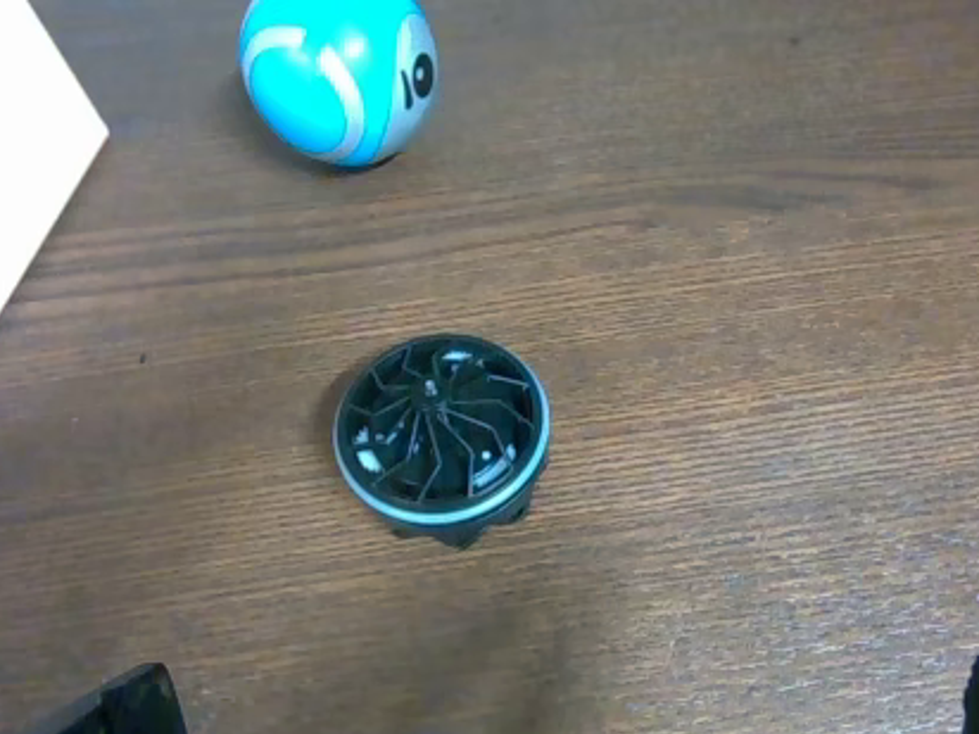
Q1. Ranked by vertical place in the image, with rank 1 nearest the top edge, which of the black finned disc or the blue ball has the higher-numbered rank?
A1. The black finned disc

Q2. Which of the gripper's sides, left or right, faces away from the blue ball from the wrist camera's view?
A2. Right

